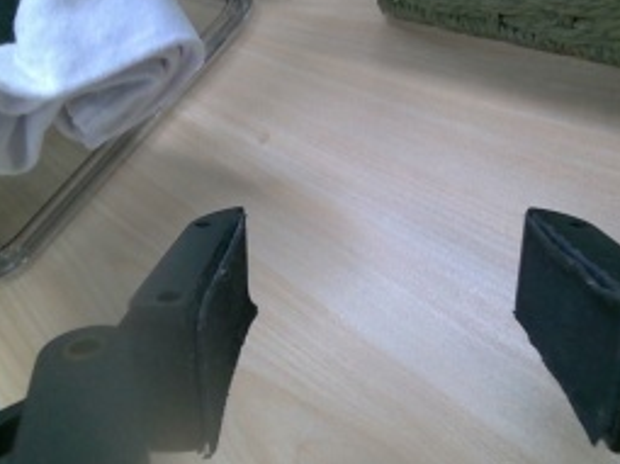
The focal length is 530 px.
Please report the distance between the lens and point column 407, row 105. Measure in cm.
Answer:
About 19.9 cm
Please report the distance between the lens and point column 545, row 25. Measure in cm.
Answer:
About 17.2 cm
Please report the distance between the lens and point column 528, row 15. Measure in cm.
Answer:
About 17.4 cm
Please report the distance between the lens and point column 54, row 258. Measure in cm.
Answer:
About 24.9 cm
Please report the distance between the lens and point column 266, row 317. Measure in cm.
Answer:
About 18.1 cm
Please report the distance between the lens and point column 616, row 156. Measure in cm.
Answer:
About 15.2 cm
